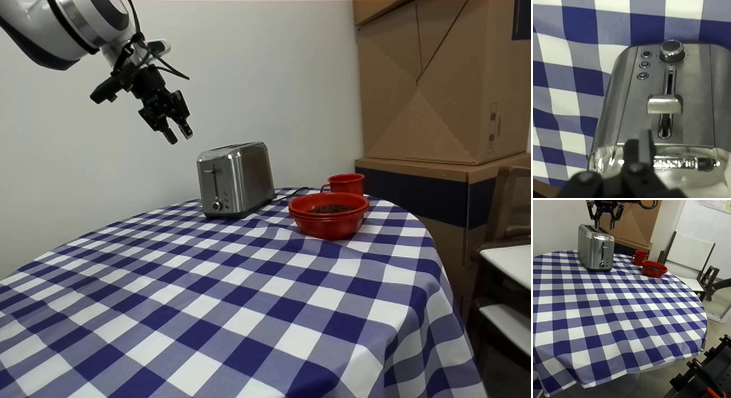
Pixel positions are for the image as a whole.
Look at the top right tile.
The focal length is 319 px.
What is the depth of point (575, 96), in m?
0.461
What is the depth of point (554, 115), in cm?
49.3
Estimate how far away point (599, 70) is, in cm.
42.5
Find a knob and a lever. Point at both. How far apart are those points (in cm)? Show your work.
Knob: at (671, 51), depth ≈ 31.7 cm
Lever: at (665, 105), depth ≈ 25.7 cm
Offset in the image plane ≈ 5.6 cm
Depth offset = 31.7 − 25.7 = 6.0 cm
Total distance = √(offset in the image plane² + depth offset²) = √(5.6² + 6.0²) = 8.2 cm
